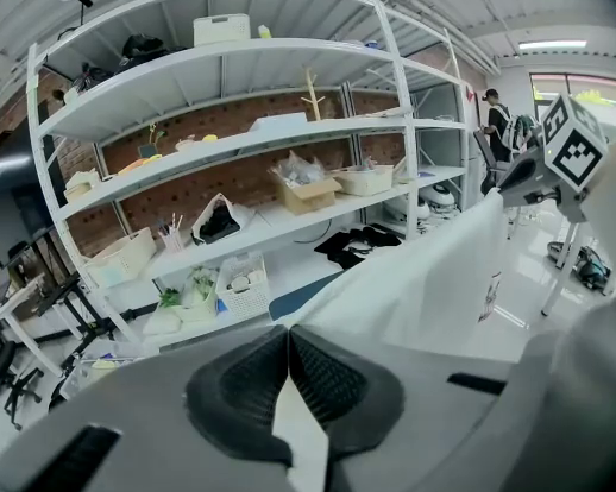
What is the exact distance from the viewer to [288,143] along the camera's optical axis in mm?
1240

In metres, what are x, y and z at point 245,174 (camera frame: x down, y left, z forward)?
(-0.543, 0.461, 1.233)

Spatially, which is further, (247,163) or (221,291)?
(247,163)

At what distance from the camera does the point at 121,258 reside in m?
0.494

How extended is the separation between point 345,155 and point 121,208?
1.867 metres

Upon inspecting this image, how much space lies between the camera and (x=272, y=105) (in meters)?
1.108

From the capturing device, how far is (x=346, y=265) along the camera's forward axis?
3.685 ft

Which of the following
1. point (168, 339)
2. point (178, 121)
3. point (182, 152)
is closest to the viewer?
point (182, 152)

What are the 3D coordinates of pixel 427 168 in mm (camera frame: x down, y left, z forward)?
(-744, -1185, 1532)

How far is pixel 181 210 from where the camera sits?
1115 millimetres

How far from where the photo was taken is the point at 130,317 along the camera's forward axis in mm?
1097

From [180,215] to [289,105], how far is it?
119.6 centimetres

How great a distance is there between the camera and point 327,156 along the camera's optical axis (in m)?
1.461

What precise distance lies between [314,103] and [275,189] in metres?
0.733

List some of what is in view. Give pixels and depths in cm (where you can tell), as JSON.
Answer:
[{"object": "brick wall", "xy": [250, 180], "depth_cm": 126.4}, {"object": "bright window", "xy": [592, 94]}]

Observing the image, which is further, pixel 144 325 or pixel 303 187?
pixel 144 325

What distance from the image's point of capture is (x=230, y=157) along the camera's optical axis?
3.721ft

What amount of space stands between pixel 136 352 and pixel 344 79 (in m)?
2.237
